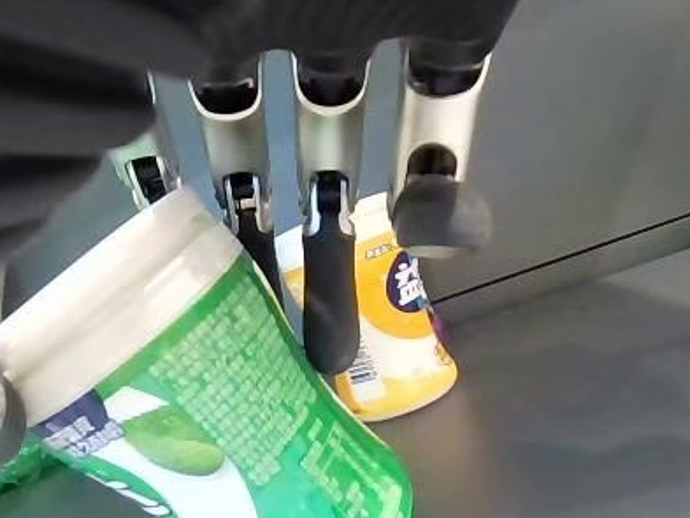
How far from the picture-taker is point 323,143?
14.1 cm

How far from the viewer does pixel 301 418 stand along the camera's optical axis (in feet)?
0.40

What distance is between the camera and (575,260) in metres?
0.39

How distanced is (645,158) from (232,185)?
331mm

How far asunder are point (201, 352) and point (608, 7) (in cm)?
38.0

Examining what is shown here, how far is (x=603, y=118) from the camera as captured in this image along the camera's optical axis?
38.8 centimetres

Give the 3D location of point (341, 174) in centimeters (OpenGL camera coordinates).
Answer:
(-0.1, 2.2, -14.6)

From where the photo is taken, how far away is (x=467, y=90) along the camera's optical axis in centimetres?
11.9

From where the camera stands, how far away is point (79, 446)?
102mm

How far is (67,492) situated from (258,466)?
0.763 feet

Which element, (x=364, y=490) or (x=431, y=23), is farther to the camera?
(x=364, y=490)

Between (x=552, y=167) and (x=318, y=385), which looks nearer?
(x=318, y=385)

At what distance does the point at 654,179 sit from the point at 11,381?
40.3 centimetres

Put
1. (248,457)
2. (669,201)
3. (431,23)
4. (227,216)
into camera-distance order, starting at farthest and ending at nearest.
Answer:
(669,201)
(227,216)
(248,457)
(431,23)

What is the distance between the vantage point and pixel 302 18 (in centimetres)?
8.4

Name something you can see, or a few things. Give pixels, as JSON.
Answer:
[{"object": "yellow-and-white cup", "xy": [387, 327]}]

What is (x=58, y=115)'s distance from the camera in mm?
58

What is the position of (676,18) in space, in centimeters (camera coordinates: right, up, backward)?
(20.7, 15.1, -38.0)
